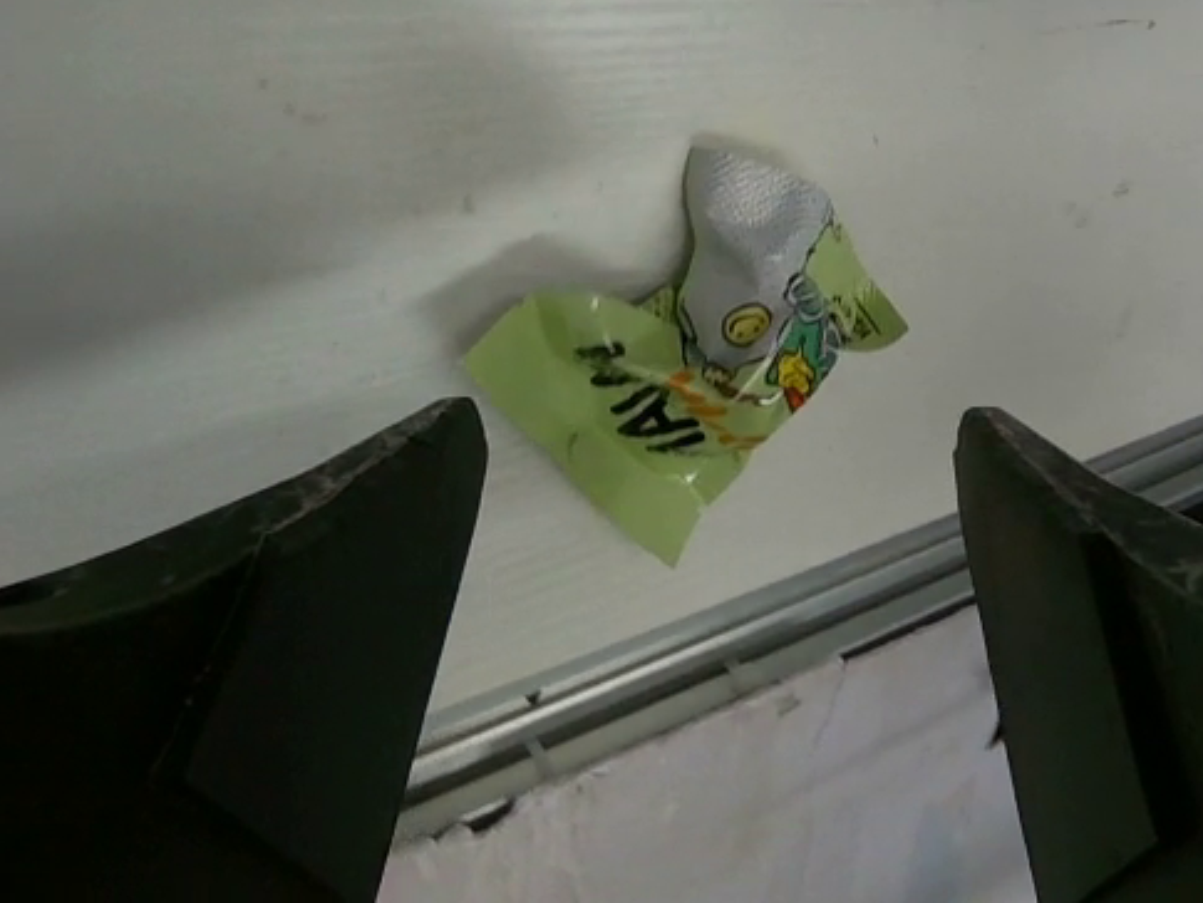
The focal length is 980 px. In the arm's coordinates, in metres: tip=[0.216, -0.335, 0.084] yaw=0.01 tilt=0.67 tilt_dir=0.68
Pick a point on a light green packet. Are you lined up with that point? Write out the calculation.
Light green packet: at (695, 346)
Spot straight below the gripper: (579, 292)
Gap right in the picture: about 0.023 m
Gap up in the picture: about -0.017 m
Picture right, in the arm's axes = (cos(yaw), sin(yaw)) = (cos(0.01), sin(0.01)) = (1.000, 0.010)
Picture up, in the arm's axes = (-sin(yaw), cos(yaw)) = (-0.010, 1.000)
Move = gap right * picture right + gap up * picture up = 0.023 * (1.000, 0.010) + (-0.017) * (-0.010, 1.000) = (0.023, -0.017) m
New position = tip + move = (0.216, -0.335) + (0.023, -0.017) = (0.239, -0.352) m
Distance to move = sqrt(0.023^2 + (-0.017)^2) = 0.029 m
Lined up (within 0.02 m)? 0.029 >= 0.02, so no
